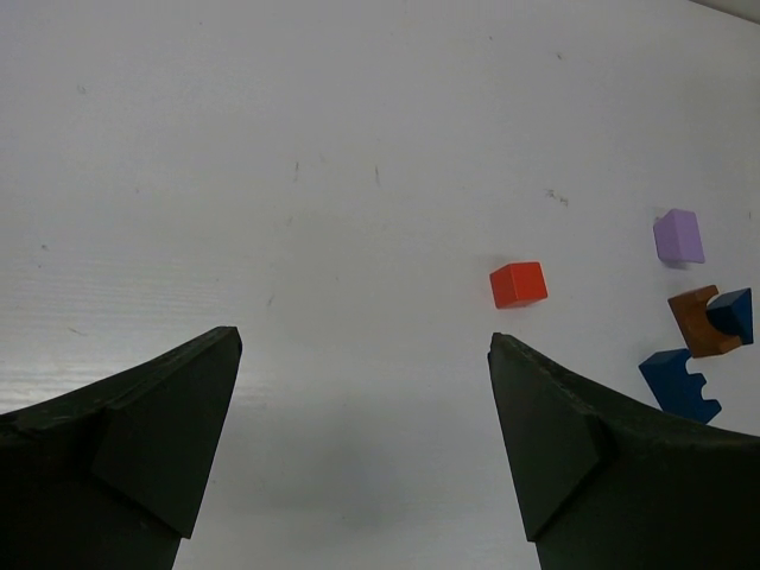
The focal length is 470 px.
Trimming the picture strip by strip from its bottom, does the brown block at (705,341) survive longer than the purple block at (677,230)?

No

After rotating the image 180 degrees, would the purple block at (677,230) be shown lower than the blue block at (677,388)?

Yes

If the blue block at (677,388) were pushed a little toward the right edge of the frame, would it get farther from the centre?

Yes

